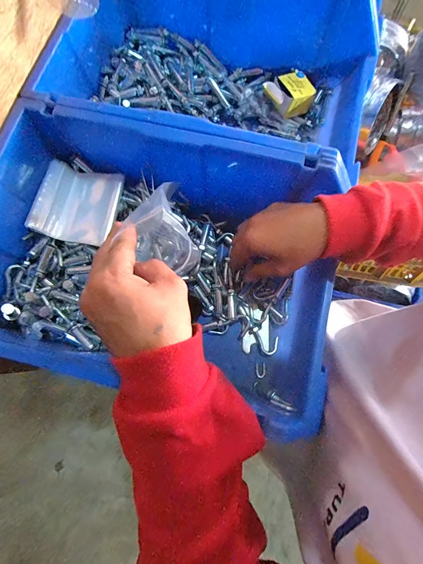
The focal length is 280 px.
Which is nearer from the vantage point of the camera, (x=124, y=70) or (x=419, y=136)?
(x=124, y=70)

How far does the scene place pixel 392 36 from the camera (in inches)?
24.81

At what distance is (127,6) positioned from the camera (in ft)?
1.475

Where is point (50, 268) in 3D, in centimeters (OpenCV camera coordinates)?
(-21.6, -1.9, 37.1)

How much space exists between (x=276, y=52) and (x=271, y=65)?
2.2cm

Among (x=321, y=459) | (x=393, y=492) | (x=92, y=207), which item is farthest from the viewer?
(x=92, y=207)

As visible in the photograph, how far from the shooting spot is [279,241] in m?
0.314

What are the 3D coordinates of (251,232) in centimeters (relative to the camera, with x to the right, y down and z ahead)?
(4.7, -5.8, 32.2)

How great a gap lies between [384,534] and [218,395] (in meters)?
0.142

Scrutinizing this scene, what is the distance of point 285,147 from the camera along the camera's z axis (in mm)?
315

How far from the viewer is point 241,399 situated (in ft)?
0.819

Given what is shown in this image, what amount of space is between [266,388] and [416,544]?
219mm

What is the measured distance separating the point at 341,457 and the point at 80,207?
44.4 cm

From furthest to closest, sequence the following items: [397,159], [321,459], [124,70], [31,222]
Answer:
[397,159] → [124,70] → [31,222] → [321,459]

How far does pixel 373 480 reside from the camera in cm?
21.4

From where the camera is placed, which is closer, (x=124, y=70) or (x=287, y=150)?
(x=287, y=150)

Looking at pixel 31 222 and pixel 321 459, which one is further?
pixel 31 222

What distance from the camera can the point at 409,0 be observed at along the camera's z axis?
1441mm

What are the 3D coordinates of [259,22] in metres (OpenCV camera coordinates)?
(0.077, -0.418, 0.446)

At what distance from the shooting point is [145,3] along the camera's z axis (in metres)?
0.448

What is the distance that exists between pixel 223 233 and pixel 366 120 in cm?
45.5

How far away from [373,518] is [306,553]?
107mm

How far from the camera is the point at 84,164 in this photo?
407mm
